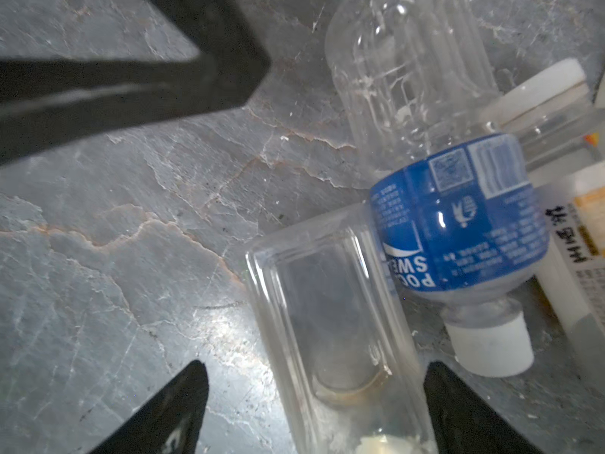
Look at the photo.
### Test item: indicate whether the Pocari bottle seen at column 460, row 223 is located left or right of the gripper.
right

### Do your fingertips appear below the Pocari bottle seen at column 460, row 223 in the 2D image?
yes

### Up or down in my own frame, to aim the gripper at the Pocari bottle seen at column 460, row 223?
up

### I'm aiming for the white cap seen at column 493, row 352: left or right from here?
right

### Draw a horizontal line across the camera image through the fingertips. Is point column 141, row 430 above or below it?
below

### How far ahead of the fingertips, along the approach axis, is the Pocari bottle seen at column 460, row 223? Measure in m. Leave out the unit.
0.02

